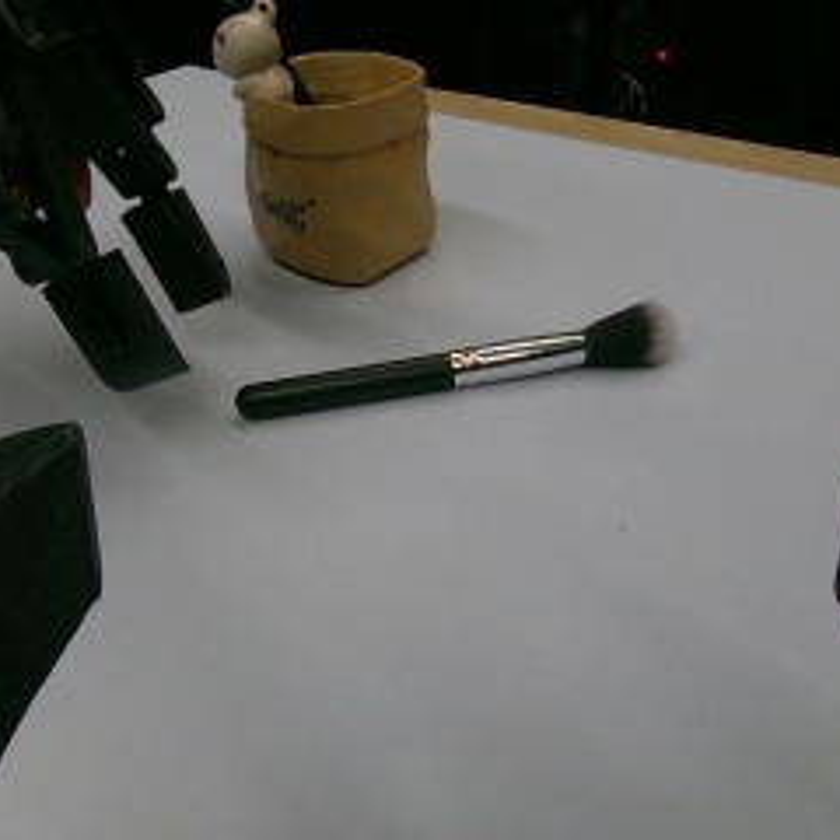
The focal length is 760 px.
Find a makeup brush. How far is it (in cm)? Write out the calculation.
Position in the image: (628, 341)
Endpoints: (241, 390), (674, 330)
Size in the image = √((674 - 241)² + (390 - 330)²) = 437 px
Real size ≈ 14.7 cm
Depth = focal length × real size / size in the image = 760 × 14.7 / 437 = 25.6 cm
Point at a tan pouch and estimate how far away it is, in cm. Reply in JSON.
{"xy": [341, 148], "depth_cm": 28.9}
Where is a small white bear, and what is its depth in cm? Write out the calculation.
Position in the image: (246, 40)
Endpoints: (215, 64), (283, 48)
Size in the image = √((283 - 215)² + (64 - 48)²) = 70 px
Real size ≈ 2.7 cm
Depth = focal length × real size / size in the image = 760 × 2.7 / 70 = 29.3 cm
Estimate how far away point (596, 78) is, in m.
1.73
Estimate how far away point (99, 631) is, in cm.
19.7
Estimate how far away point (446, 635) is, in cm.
18.7
